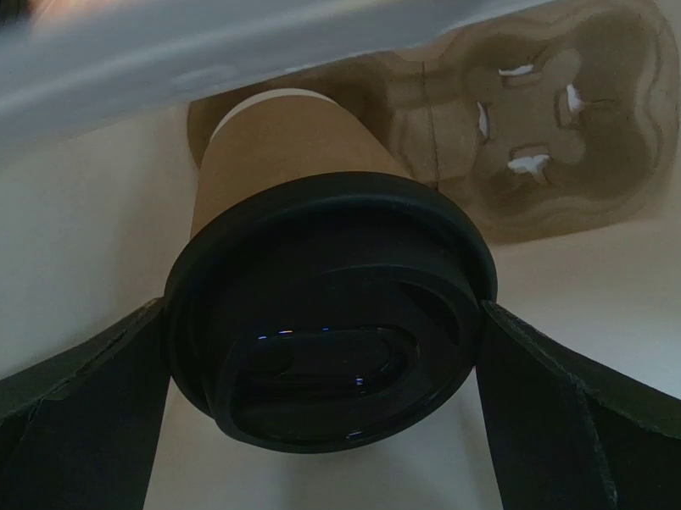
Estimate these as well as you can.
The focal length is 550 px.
Range to the spot at pixel 200,249 (cm)? Return JSON.
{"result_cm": 12.1}
Range to the takeout coffee at 326,308 (cm)? Return JSON.
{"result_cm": 12.1}
Range to the spot at pixel 181,312 (cm)? Return JSON.
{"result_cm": 12.6}
Range to the spot at pixel 117,265 (cm)? Return JSON.
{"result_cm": 34.0}
Range to the spot at pixel 303,300 (cm)? Return JSON.
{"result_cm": 11.8}
Range to the spot at pixel 156,392 (cm)? Return JSON.
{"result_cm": 12.9}
does the camera sit more than 30 cm from the spot at pixel 266,264
Return JSON.
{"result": false}
So how far away from us is the spot at pixel 335,274 in this picture (cm)? Return JSON.
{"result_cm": 11.5}
